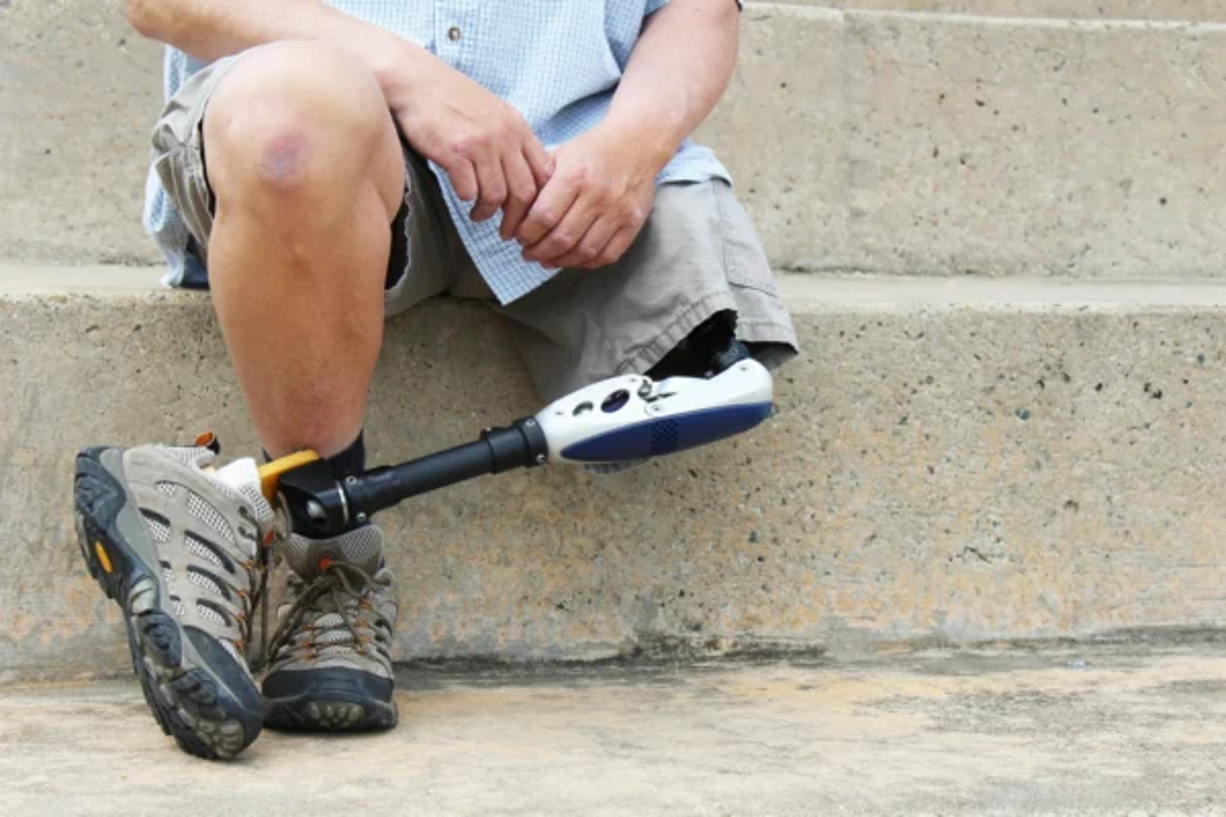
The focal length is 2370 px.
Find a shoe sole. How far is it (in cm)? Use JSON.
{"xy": [156, 632], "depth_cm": 190.6}
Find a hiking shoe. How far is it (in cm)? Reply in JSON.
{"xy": [178, 581], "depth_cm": 195.9}
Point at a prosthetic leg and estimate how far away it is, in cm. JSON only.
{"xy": [554, 431], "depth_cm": 216.6}
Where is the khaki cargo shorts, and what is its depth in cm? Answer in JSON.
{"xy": [564, 307], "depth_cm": 230.4}
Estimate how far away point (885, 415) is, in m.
2.466
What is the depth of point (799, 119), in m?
2.933
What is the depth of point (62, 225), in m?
2.764
